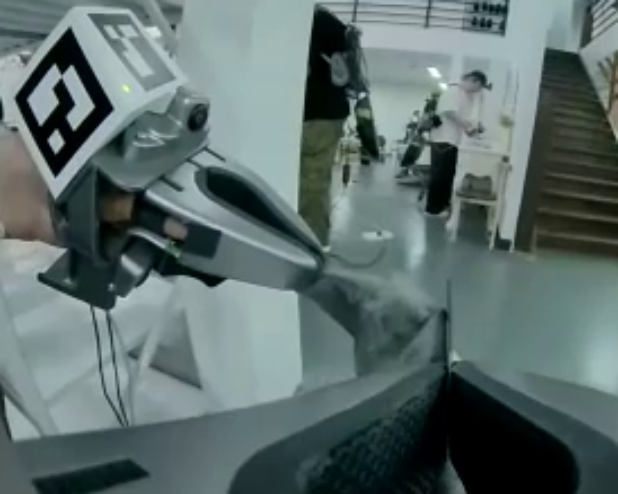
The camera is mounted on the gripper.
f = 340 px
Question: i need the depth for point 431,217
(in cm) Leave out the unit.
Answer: 296.0

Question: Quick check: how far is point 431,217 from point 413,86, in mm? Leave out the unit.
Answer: 3204

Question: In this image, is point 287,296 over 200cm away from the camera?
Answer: no

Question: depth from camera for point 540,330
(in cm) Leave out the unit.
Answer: 132.4

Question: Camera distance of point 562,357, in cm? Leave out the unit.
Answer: 113.2

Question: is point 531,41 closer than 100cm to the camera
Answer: no

